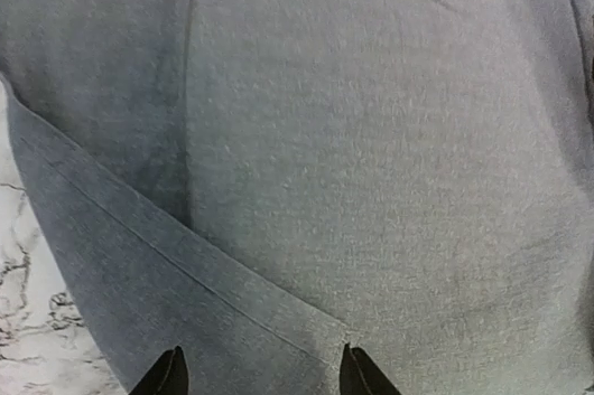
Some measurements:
**Does the grey cloth at [312, 120] lie on the left-hand or right-hand side of the gripper?**
right

**Ignoring left-right and up-down, how far ahead of the fingers along the tool axis is the grey cloth at [312, 120], in centimetres? Leave out the unit.**
8.6

**Please report the up or down distance, in the wrist camera image, between the gripper's pointing line and the grey cloth at [312, 120]. (Unit: centimetres)**
up by 4.2

